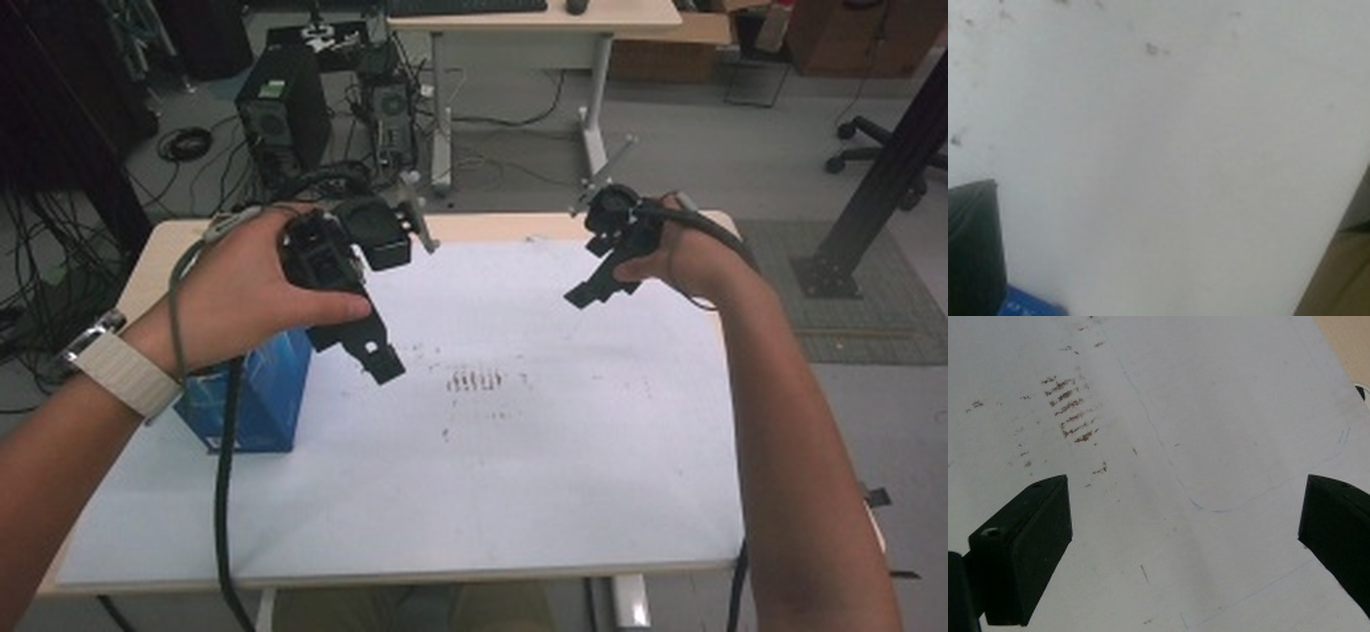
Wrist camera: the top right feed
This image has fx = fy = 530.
<question>I'm checking: pixel (1052, 290) further than 23 inches from the camera? Answer in JSON.</question>
<answer>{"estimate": false}</answer>
<question>Can you tell how far pixel (1101, 305) is from the camera in inches? Answer in JSON.</question>
<answer>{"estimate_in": 14.4}</answer>
<question>Tell me if pixel (1081, 79) is beyond 10 inches from the camera. Answer in JSON.</question>
<answer>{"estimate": true}</answer>
